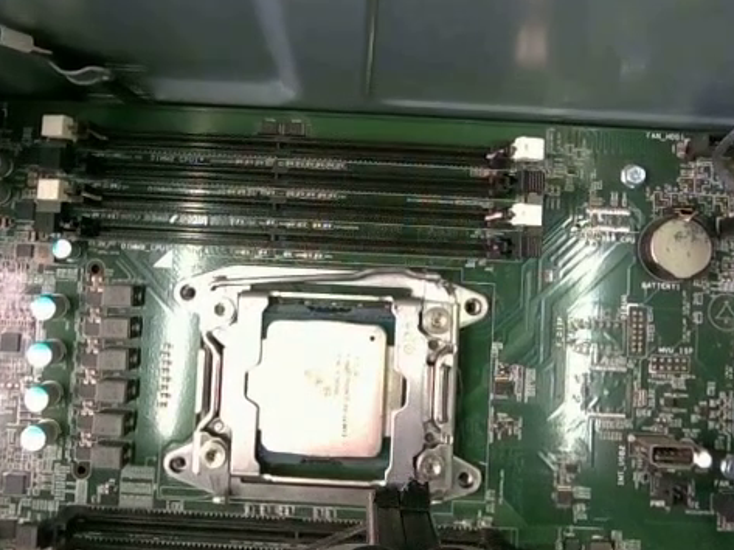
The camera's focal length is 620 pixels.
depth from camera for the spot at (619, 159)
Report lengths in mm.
207
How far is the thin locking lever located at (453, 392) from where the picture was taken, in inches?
7.8
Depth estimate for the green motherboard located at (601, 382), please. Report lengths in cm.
20.5
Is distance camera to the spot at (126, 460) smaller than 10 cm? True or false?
False
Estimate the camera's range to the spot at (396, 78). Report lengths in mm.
178
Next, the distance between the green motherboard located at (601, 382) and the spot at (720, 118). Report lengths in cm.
9.4
